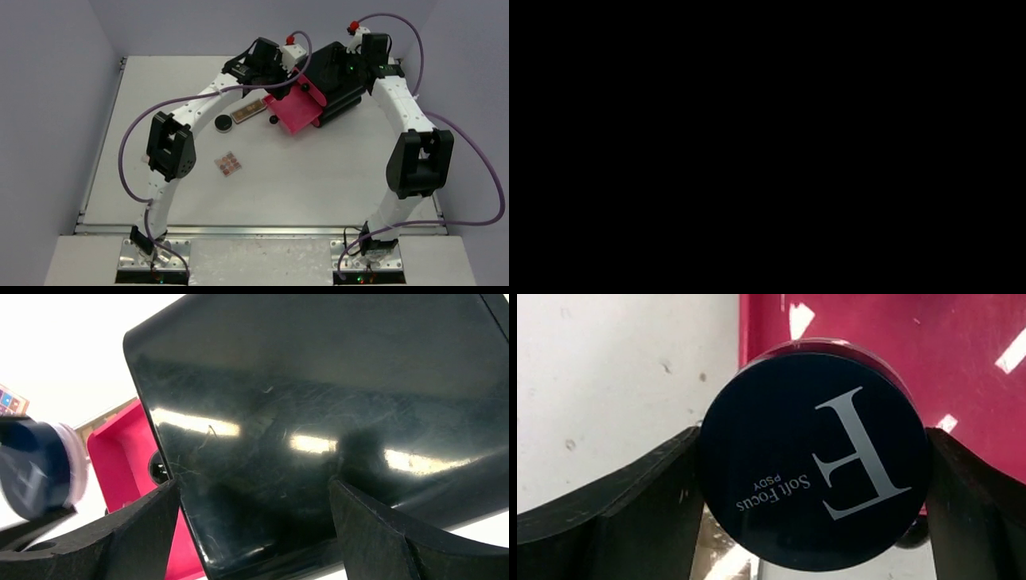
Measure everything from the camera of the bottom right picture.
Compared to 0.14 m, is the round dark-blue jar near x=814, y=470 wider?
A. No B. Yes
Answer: A
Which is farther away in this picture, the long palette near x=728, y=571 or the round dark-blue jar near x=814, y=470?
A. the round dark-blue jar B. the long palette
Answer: B
